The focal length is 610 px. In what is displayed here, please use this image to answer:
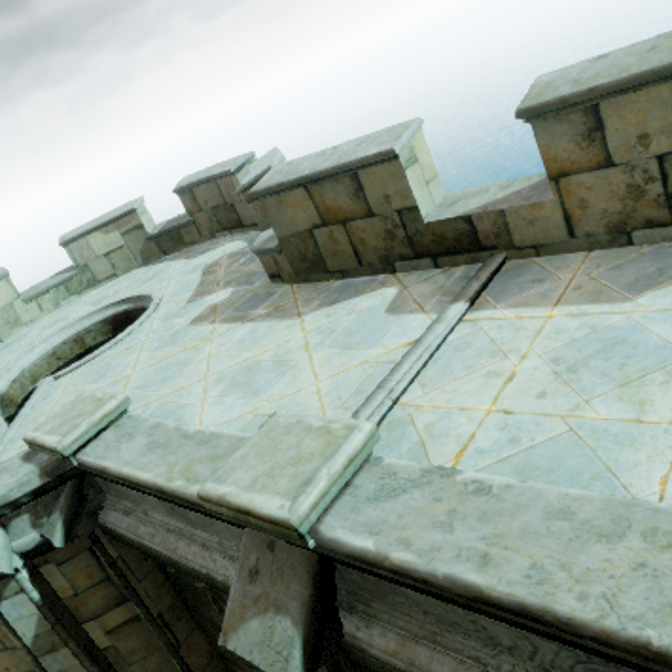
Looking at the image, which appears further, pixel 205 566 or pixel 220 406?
pixel 220 406

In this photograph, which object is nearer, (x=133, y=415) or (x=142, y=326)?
(x=133, y=415)

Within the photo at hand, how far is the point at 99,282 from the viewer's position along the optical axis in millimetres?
14829

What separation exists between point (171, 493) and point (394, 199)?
3.89 metres

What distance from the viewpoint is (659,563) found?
2.78 meters

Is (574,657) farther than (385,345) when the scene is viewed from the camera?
No

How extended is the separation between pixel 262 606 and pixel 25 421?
5.52 meters

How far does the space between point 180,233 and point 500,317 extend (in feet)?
34.6

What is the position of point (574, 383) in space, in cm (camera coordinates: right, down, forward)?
(156, 30, 429)

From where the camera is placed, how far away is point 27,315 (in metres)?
14.2

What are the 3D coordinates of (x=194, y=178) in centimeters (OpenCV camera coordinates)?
(-328, -361, 1336)

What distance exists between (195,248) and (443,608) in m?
11.6

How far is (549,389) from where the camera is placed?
4.33 metres

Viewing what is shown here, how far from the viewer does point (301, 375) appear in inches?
235

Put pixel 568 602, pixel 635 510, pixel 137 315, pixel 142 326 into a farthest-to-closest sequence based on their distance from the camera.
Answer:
pixel 137 315 → pixel 142 326 → pixel 635 510 → pixel 568 602

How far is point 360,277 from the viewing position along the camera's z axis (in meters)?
7.71

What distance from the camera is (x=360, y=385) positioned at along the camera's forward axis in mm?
5366

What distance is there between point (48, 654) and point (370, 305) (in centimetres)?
554

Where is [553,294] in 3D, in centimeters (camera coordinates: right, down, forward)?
(183, -38, 543)

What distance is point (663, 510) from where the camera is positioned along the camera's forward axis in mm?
2998

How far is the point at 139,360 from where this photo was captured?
8.40 m

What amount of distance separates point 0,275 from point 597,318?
1340cm

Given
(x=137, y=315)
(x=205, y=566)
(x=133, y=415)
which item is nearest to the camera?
(x=205, y=566)
